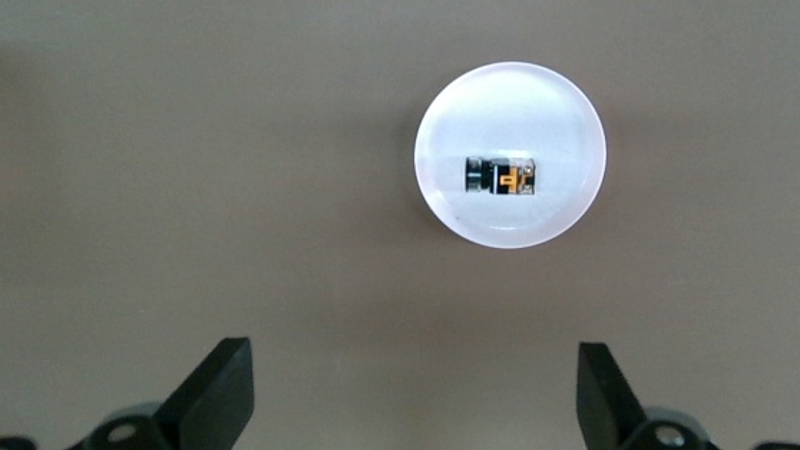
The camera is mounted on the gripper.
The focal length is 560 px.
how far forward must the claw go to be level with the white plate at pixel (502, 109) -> 15.2 in.
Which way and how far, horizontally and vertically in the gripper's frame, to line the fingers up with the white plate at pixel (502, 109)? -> Right by 2.3 in, up by 2.3 in.
